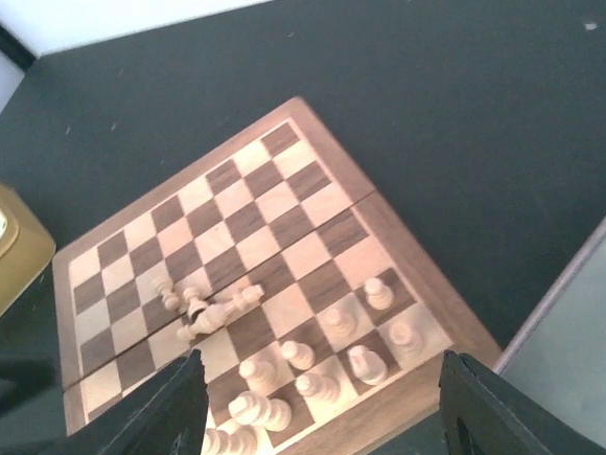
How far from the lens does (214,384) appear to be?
27.6 centimetres

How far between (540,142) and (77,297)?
40.3 centimetres

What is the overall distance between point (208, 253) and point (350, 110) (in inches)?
7.38

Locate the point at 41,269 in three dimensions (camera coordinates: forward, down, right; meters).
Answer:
(0.431, 0.044, -0.275)

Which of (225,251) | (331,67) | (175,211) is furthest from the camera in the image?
(331,67)

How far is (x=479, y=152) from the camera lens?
12.54 inches

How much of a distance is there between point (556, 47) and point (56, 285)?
49.1 cm

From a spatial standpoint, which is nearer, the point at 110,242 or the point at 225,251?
the point at 225,251

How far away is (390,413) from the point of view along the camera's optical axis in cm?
23.0

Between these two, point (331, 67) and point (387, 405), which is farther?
point (331, 67)

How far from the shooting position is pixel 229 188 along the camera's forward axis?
0.361 m

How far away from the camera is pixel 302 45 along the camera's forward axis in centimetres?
46.5

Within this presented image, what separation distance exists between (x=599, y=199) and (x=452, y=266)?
0.107 m

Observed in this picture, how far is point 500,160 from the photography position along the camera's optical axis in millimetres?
308

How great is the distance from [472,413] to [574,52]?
36.9 centimetres

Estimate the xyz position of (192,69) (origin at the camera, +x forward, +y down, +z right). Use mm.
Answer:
(521, -199, -139)

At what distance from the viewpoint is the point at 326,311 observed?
0.897 feet

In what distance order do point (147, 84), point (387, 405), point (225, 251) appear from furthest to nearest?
point (147, 84) > point (225, 251) > point (387, 405)

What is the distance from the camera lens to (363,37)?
43.5 centimetres

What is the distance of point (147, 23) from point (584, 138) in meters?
0.632

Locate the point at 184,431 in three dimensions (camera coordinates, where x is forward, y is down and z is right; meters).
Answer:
(0.081, 0.041, -0.024)

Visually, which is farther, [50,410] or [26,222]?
[26,222]

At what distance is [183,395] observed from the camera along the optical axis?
79 millimetres
